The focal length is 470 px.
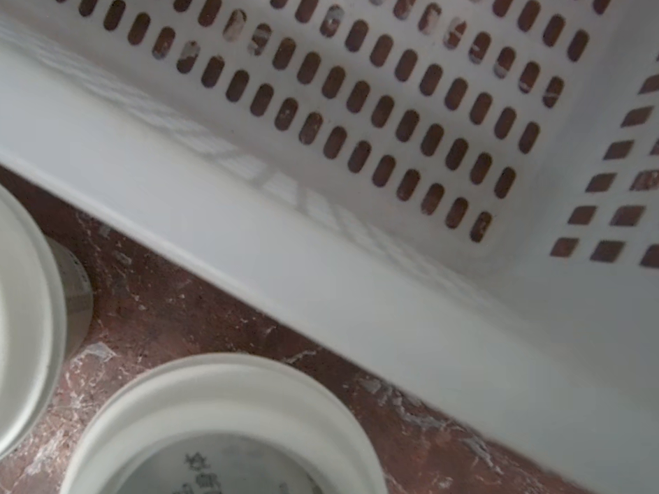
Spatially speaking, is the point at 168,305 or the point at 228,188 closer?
the point at 228,188

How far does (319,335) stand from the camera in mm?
69

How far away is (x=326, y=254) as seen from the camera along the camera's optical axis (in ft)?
0.227

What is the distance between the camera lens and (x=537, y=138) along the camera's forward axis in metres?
0.185

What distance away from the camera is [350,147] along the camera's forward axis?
0.566 feet

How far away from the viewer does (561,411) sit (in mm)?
75

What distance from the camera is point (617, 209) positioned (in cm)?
16.0

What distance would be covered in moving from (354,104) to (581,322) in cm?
9.4

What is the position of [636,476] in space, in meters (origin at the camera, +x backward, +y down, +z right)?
(-0.077, 0.032, 0.044)

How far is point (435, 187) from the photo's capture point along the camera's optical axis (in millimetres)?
179

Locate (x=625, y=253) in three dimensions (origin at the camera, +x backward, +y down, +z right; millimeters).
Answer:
(-150, 3, 78)

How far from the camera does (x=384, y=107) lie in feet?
0.582

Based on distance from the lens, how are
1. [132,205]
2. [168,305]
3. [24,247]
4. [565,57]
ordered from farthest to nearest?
[565,57]
[168,305]
[24,247]
[132,205]

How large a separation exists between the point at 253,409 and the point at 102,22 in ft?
0.458

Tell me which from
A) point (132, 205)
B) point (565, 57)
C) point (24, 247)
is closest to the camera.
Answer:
point (132, 205)

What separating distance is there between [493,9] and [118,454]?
177 millimetres

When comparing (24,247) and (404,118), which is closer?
(24,247)

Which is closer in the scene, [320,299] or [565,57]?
[320,299]

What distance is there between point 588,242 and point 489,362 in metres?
0.104

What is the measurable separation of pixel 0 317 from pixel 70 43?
108mm

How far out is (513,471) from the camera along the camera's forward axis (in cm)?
18.5

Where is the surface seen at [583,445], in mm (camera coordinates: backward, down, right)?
(-76, 27, 36)
